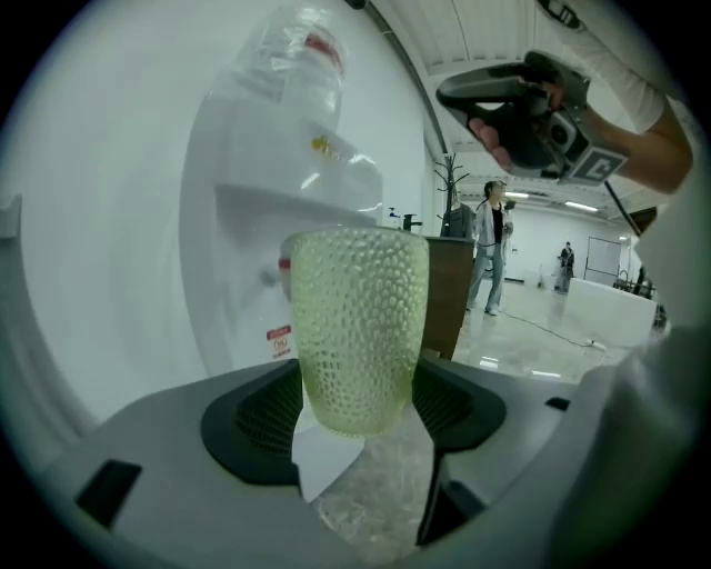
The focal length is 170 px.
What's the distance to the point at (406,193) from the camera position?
~1179 mm
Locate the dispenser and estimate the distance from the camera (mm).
(257,257), 161 mm
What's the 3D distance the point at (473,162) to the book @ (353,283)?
can't see any book
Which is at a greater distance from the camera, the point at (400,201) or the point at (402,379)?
the point at (400,201)
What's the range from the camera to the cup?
~62 mm
